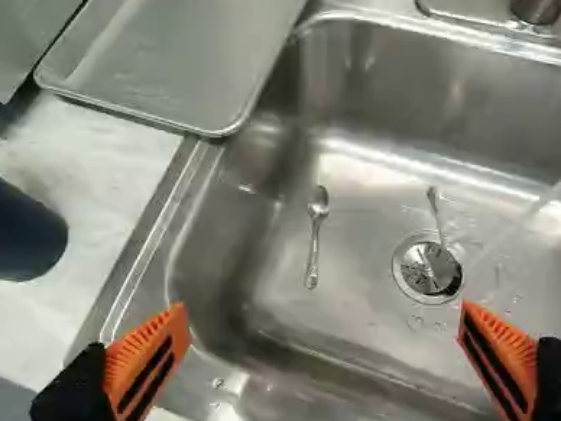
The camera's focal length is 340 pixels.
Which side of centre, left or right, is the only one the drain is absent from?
left

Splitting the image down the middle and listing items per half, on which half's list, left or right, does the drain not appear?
left

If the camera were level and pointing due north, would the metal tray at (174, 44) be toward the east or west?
west

